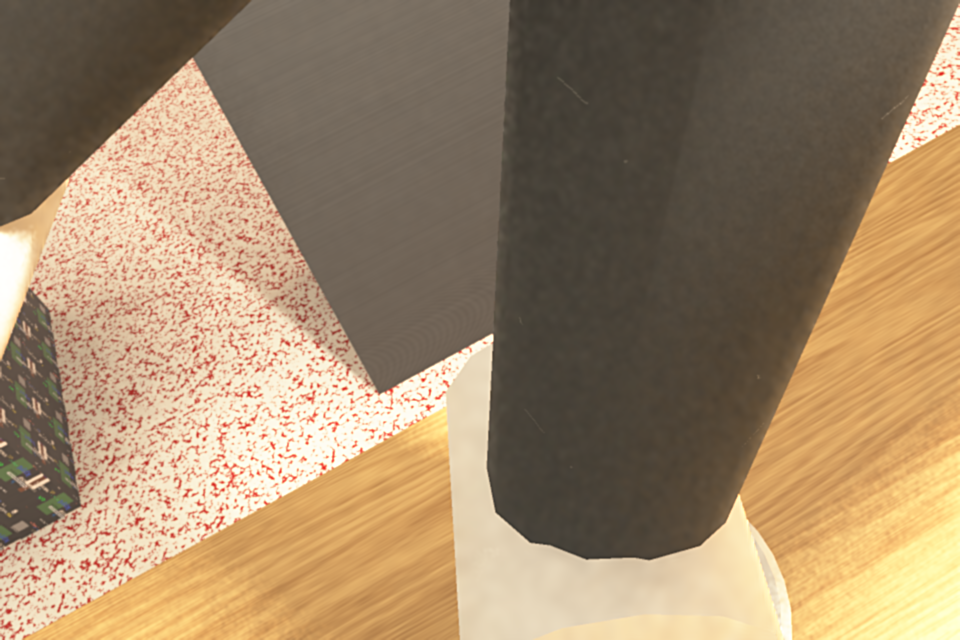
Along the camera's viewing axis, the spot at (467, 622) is 290 mm out.
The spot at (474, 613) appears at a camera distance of 287 mm.
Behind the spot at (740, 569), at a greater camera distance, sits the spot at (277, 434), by 1077 mm.
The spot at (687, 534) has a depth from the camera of 263 mm.
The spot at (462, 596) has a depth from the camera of 299 mm.
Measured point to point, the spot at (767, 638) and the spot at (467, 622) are 95 mm apart.
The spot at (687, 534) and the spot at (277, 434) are 1161 mm apart.
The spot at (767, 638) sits 274 mm from the camera.
